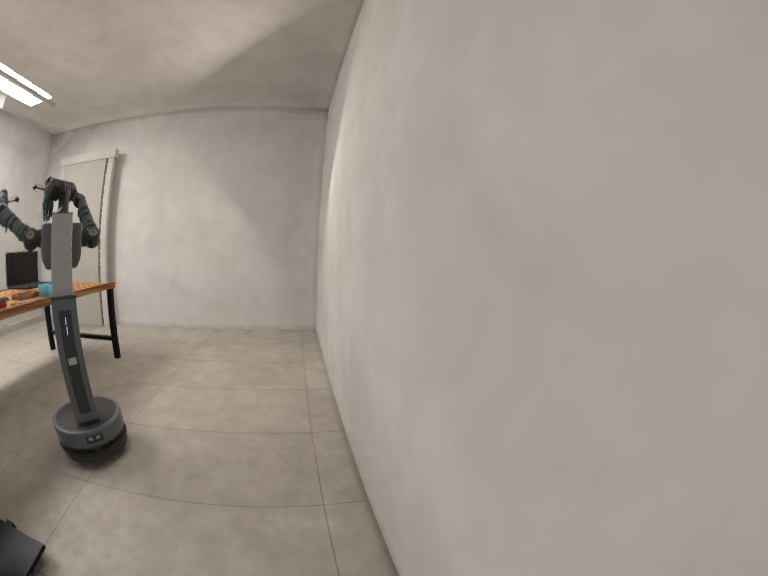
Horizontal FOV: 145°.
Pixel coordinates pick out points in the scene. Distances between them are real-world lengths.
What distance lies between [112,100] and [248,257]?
2.980 metres

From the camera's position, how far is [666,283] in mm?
167

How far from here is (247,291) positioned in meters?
3.642

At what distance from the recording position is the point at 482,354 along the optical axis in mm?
428

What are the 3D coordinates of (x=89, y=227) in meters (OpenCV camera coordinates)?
(-1.497, -0.307, 0.996)

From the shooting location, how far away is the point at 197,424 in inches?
58.32

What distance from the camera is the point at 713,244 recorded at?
123 mm

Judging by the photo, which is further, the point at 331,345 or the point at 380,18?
the point at 331,345

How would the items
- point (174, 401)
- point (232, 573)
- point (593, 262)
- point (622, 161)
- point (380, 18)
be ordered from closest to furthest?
1. point (622, 161)
2. point (593, 262)
3. point (232, 573)
4. point (380, 18)
5. point (174, 401)

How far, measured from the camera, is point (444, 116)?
534mm

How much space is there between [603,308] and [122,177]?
491.5 cm

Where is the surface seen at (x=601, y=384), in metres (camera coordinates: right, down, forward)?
(0.207, 0.092, 0.226)

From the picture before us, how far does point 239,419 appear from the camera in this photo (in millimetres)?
1639

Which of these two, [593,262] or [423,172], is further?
[423,172]

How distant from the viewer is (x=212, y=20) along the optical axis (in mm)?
1501

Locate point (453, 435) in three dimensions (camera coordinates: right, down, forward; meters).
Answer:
(0.125, 0.266, 0.492)

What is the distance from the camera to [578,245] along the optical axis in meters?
0.262

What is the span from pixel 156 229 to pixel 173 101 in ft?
5.642

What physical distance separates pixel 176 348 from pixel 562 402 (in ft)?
11.293

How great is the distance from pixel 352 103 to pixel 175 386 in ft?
7.906

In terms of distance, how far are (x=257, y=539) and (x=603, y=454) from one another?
1201 mm

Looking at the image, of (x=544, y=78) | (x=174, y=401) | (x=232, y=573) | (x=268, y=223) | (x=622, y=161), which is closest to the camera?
(x=622, y=161)

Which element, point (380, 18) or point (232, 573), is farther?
point (380, 18)
